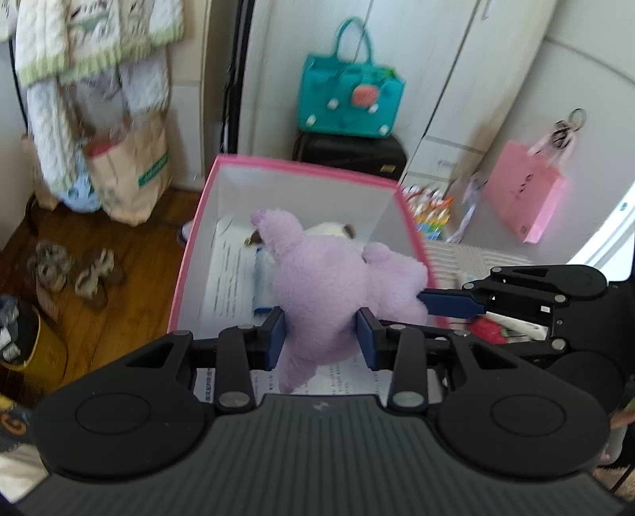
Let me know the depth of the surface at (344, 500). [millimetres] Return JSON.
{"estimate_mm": 32}
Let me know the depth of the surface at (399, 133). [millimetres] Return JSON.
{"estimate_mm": 1020}
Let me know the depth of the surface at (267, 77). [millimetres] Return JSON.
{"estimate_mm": 817}
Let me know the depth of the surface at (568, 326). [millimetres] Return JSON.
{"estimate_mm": 105}
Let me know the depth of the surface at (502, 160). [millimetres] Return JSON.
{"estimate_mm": 900}
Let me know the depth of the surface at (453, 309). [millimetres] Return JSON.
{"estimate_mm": 162}
